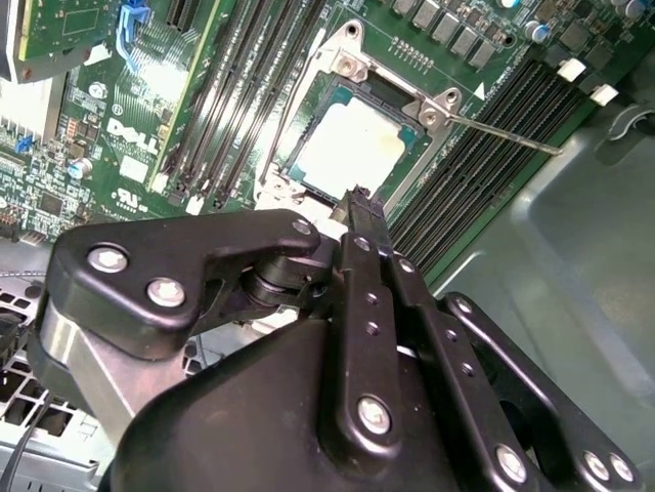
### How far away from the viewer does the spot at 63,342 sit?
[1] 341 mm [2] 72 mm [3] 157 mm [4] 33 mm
2

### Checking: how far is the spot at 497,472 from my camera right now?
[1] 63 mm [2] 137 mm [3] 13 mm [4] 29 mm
1

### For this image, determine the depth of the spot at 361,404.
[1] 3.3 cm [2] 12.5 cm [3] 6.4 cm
3

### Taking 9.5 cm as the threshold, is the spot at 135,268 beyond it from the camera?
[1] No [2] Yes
1

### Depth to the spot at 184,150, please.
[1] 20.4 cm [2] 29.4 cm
1

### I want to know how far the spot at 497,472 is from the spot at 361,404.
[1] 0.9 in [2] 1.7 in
1

